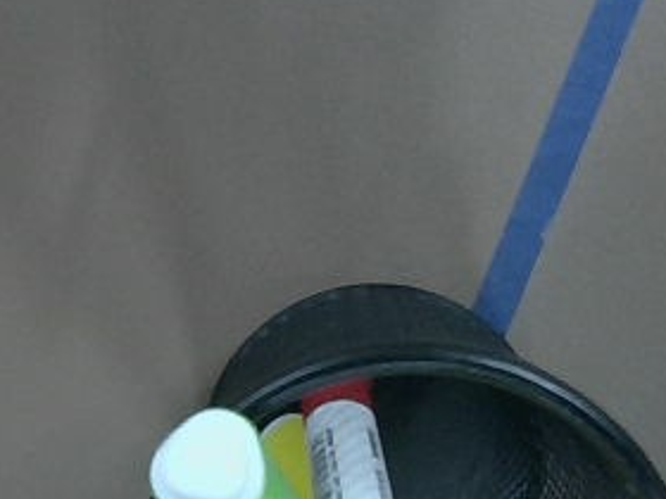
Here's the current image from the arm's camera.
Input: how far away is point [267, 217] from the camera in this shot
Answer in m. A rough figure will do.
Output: 0.26 meters
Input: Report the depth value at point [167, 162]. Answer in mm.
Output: 257 millimeters
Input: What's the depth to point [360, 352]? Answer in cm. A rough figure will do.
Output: 18 centimeters
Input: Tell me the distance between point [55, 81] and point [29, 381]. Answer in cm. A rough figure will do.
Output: 7 centimeters
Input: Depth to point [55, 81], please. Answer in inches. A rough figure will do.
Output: 10 inches
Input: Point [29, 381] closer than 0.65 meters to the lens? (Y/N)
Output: Y
